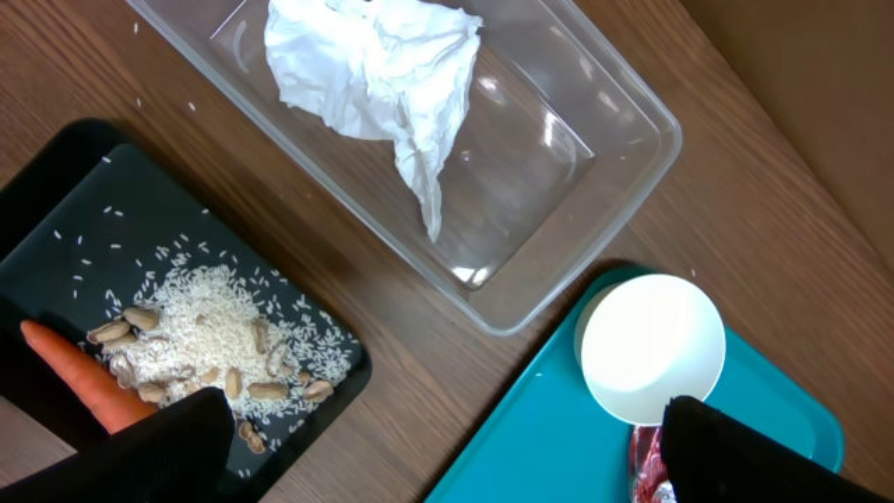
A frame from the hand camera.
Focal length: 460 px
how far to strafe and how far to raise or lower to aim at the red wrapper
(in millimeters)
right 168, down 245

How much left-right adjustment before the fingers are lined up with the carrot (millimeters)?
left 242

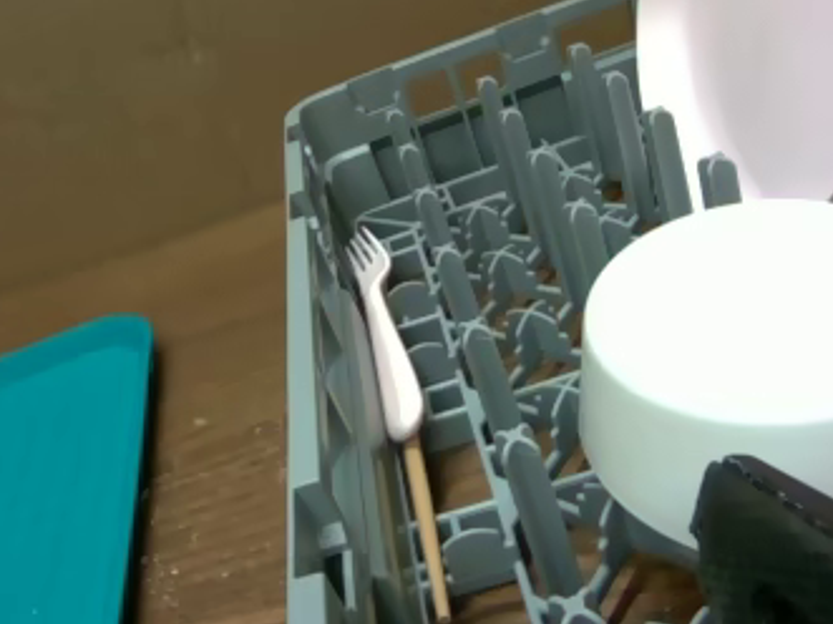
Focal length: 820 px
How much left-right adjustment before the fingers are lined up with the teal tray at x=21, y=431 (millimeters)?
left 176

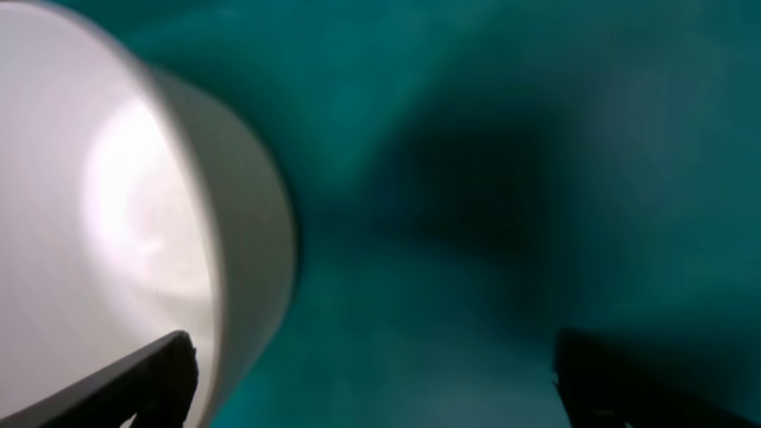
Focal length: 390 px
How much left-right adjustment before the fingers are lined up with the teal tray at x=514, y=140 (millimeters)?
right 35

